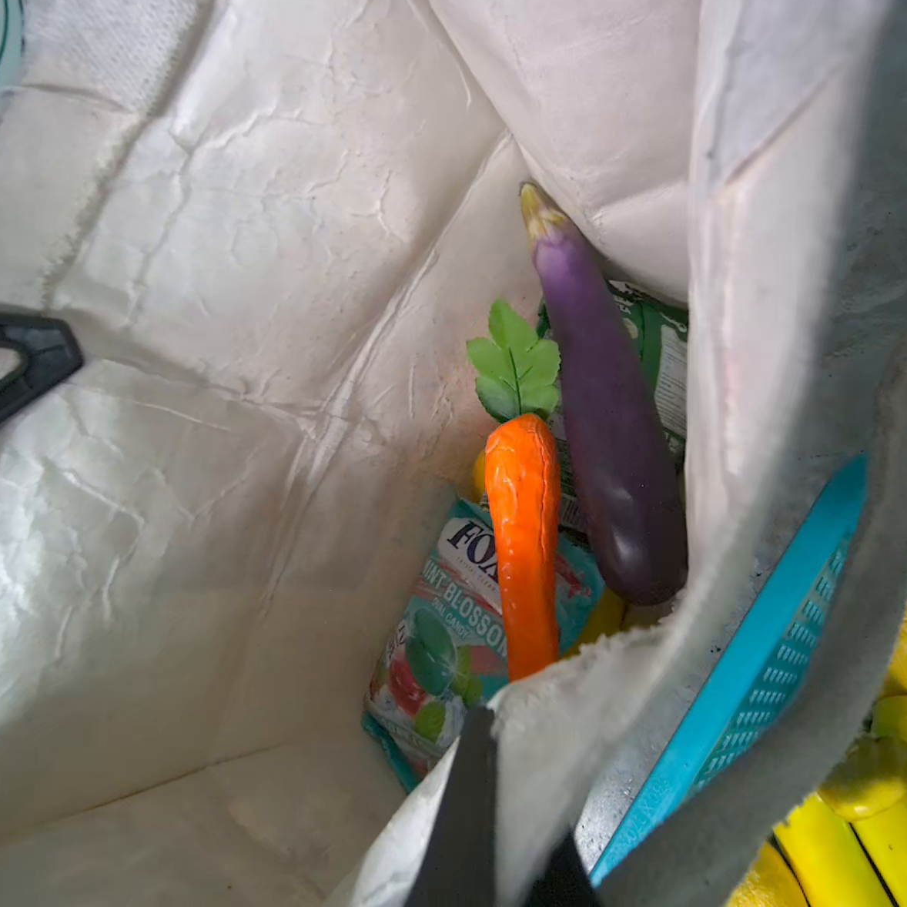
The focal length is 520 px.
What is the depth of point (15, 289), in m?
0.16
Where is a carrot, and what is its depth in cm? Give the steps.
Pixel: (520, 459)
Edge pixels: (496, 549), (557, 542)
Apparent span = sqrt((557 - 496)**2 + (549 - 542)**2) = 61 px
Actual span ~ 2.9 cm
Distance = focal length * actual span / apparent span = 520 * 2.9 / 61 = 24.7 cm
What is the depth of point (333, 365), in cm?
24.0
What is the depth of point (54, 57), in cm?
15.1
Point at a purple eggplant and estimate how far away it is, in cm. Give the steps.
Pixel: (613, 427)
Edge pixels: (562, 400), (646, 380)
Apparent span = sqrt((646 - 562)**2 + (400 - 380)**2) = 86 px
Actual span ~ 3.9 cm
Distance = focal length * actual span / apparent span = 520 * 3.9 / 86 = 23.6 cm
